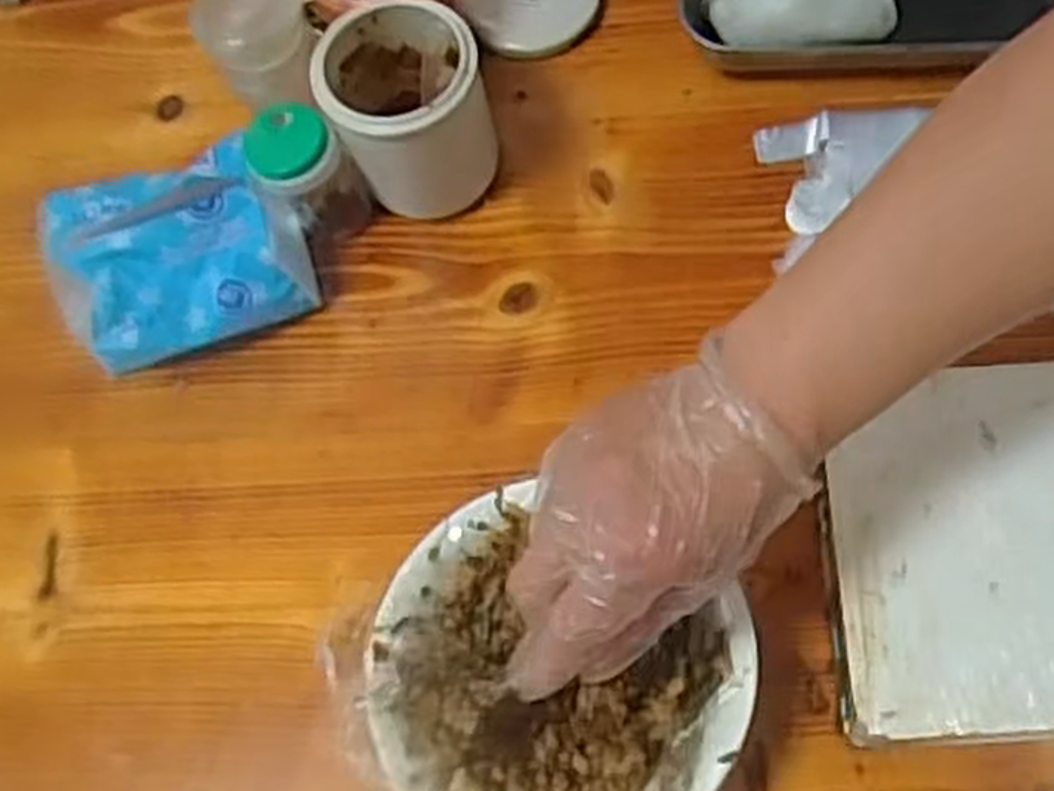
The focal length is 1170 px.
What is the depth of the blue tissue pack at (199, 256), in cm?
63.7
